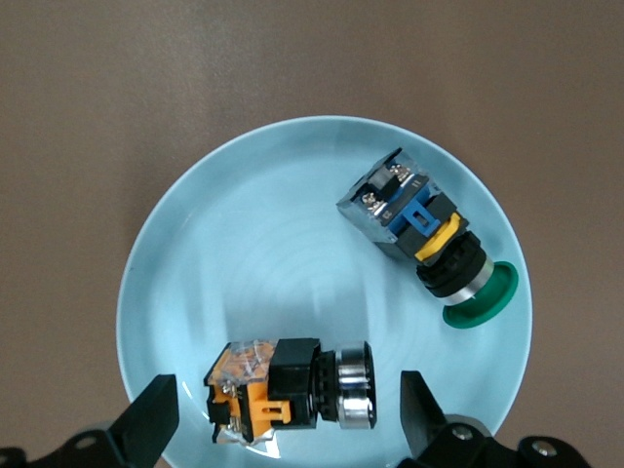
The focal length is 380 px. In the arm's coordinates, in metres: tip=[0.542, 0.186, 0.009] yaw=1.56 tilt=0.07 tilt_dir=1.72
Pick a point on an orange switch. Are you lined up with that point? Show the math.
Orange switch: pixel (278, 390)
Where the gripper would land: (291, 381)
Error right in the picture ≈ -0.005 m
Error up in the picture ≈ 0.006 m, ignoring height (the point only appears below the landing spot because of the viewpoint)
Picture right, in the arm's axes = (cos(yaw), sin(yaw)) = (cos(1.56), sin(1.56)) = (0.011, 1.000)
Picture up, in the arm's axes = (-sin(yaw), cos(yaw)) = (-1.000, 0.011)
Move = error right * picture right + error up * picture up = -0.005 * (0.011, 1.000) + 0.006 * (-1.000, 0.011) = (-0.006, -0.005) m
Target = tip + move = (0.542, 0.186) + (-0.006, -0.005) = (0.536, 0.181) m
Distance to move = sqrt((-0.006)^2 + (-0.005)^2) = 0.008 m
Lined up (within 0.02 m)? 0.008 < 0.02, so yes
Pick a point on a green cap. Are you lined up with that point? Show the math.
Green cap: pixel (489, 301)
Where the gripper would land: (291, 381)
Error right in the picture ≈ 0.084 m
Error up in the picture ≈ 0.035 m
Picture right, in the arm's axes = (cos(yaw), sin(yaw)) = (cos(1.56), sin(1.56)) = (0.011, 1.000)
Picture up, in the arm's axes = (-sin(yaw), cos(yaw)) = (-1.000, 0.011)
Move = error right * picture right + error up * picture up = 0.084 * (0.011, 1.000) + 0.035 * (-1.000, 0.011) = (-0.034, 0.084) m
Target = tip + move = (0.542, 0.186) + (-0.034, 0.084) = (0.508, 0.270) m
Distance to move = sqrt((-0.034)^2 + 0.084^2) = 0.091 m
Lined up (within 0.02 m)? 0.091 >= 0.02, so no
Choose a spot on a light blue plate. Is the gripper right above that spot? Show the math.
Light blue plate: pixel (205, 244)
Where the gripper would land: (291, 381)
Error right in the picture ≈ -0.039 m
Error up in the picture ≈ 0.060 m
Picture right, in the arm's axes = (cos(yaw), sin(yaw)) = (cos(1.56), sin(1.56)) = (0.011, 1.000)
Picture up, in the arm's axes = (-sin(yaw), cos(yaw)) = (-1.000, 0.011)
Move = error right * picture right + error up * picture up = -0.039 * (0.011, 1.000) + 0.060 * (-1.000, 0.011) = (-0.060, -0.038) m
Target = tip + move = (0.542, 0.186) + (-0.060, -0.038) = (0.482, 0.148) m
Distance to move = sqrt((-0.060)^2 + (-0.038)^2) = 0.071 m
Lined up (within 0.02 m)? 0.071 >= 0.02, so no
